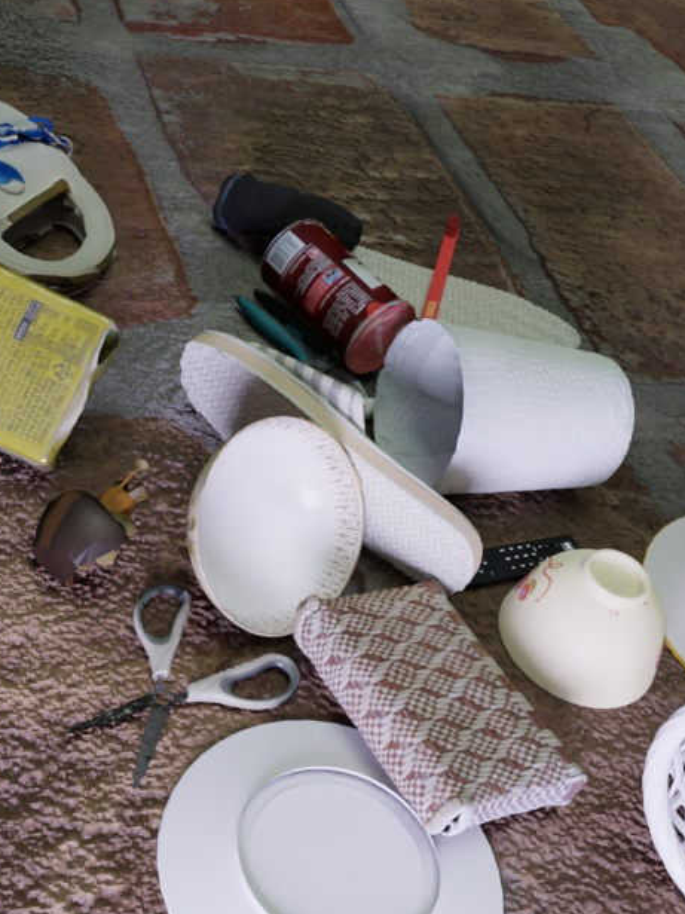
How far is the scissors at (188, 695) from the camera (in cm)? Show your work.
Opposite edges: (172, 585), (74, 734)
Actual span across the line of sight ≈ 11.3 cm
Span in pixels = sqrt((172 - 74)^2 + (734 - 585)^2) = 178 px
Focal length ≈ 1360 px
Depth = focal length * actual span / span in pixels = 1360 * 11.3 / 178 = 86.3 cm
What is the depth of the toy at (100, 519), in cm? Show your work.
Opposite edges: (31, 549), (148, 495)
Actual span across the line of sight ≈ 8.6 cm
Span in pixels = sqrt((148 - 31)^2 + (549 - 495)^2) = 129 px
Depth = focal length * actual span / span in pixels = 1360 * 8.6 / 129 = 90.7 cm
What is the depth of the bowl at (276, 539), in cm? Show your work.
Opposite edges: (274, 417), (274, 637)
Actual span across the line of sight ≈ 14.8 cm
Span in pixels = 637 - 417 = 220 px
Depth = focal length * actual span / span in pixels = 1360 * 14.8 / 220 = 91.5 cm
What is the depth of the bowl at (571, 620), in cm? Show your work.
Opposite edges: (498, 631), (665, 631)
Actual span across the line of sight ≈ 11.7 cm
Span in pixels = 665 - 498 = 167 px
Depth = focal length * actual span / span in pixels = 1360 * 11.7 / 167 = 95.3 cm
